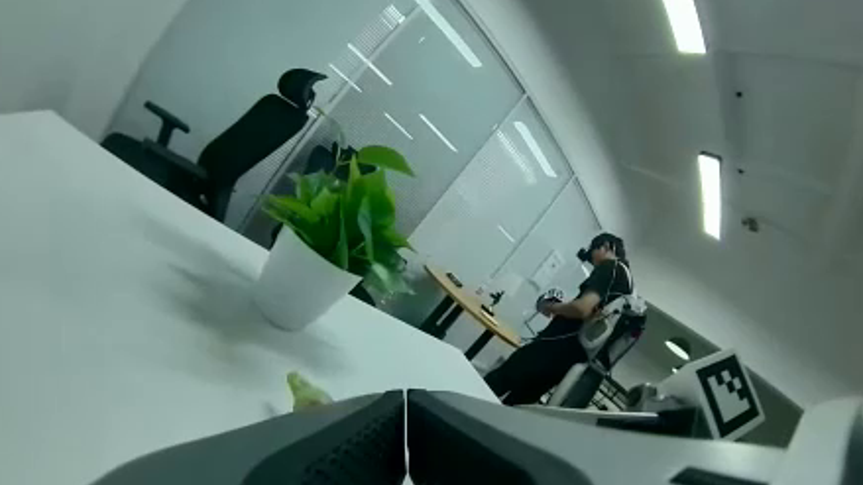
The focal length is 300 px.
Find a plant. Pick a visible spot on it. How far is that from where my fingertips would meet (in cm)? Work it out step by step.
Where the fingertips would meet: at (419, 383), depth ≈ 11.0 cm
Plant: at (345, 216), depth ≈ 27.3 cm
Ahead = object depth - fingertip depth = 27.3 - 11.0 = 16.3 cm
Right of the fingertips ≈ -5.8 cm
Down from the fingertips ≈ -8.2 cm
Distance = √(ahead² + right² + down²) = √(16.3² + (-5.8)² + (-8.2)²) = 19.1 cm
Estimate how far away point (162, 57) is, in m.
1.282
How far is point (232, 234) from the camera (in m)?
0.398
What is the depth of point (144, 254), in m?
0.232
